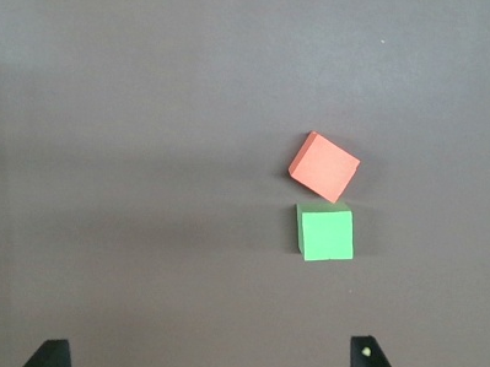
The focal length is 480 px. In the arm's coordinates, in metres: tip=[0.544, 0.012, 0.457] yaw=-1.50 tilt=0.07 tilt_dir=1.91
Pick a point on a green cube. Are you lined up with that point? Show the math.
Green cube: pixel (323, 221)
Where the gripper would land: (255, 169)
Offset right in the image ≈ 0.081 m
Offset up in the image ≈ -0.054 m
Image right, in the arm's axes = (cos(yaw), sin(yaw)) = (cos(-1.50), sin(-1.50)) = (0.071, -0.997)
Image up, in the arm's axes = (-sin(yaw), cos(yaw)) = (0.997, 0.071)
Move = offset right × image right + offset up × image up = 0.081 × (0.071, -0.997) + (-0.054) × (0.997, 0.071) = (-0.048, -0.085) m
New position = tip + move = (0.544, 0.012) + (-0.048, -0.085) = (0.496, -0.073) m
Distance to move = √((-0.048)² + (-0.085)²) = 0.098 m
Lined up (within 0.02 m)? 0.098 ≥ 0.02, so no
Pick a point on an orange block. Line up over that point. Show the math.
Orange block: pixel (321, 166)
Where the gripper would land: (255, 169)
Offset right in the image ≈ 0.077 m
Offset up in the image ≈ 0.012 m
Image right, in the arm's axes = (cos(yaw), sin(yaw)) = (cos(-1.50), sin(-1.50)) = (0.071, -0.997)
Image up, in the arm's axes = (-sin(yaw), cos(yaw)) = (0.997, 0.071)
Move = offset right × image right + offset up × image up = 0.077 × (0.071, -0.997) + 0.012 × (0.997, 0.071) = (0.017, -0.076) m
New position = tip + move = (0.544, 0.012) + (0.017, -0.076) = (0.561, -0.064) m
Distance to move = √(0.017² + (-0.076)²) = 0.078 m
Lined up before moving (within 0.02 m)? 0.078 ≥ 0.02, so no
